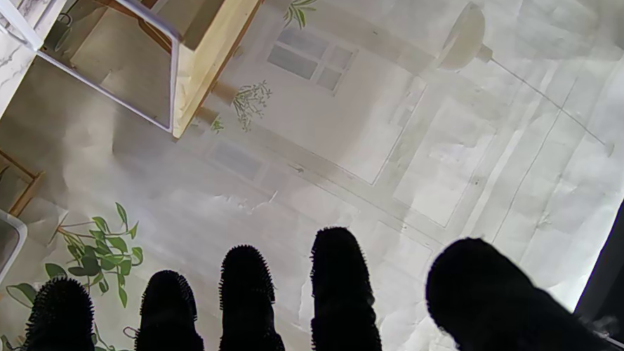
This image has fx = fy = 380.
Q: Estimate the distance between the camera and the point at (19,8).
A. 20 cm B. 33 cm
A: B
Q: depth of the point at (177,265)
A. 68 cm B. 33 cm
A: A
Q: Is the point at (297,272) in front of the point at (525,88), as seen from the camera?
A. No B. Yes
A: B
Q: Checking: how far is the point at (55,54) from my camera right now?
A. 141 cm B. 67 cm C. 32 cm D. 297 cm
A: B
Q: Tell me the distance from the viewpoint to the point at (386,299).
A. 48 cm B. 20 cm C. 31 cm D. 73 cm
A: D
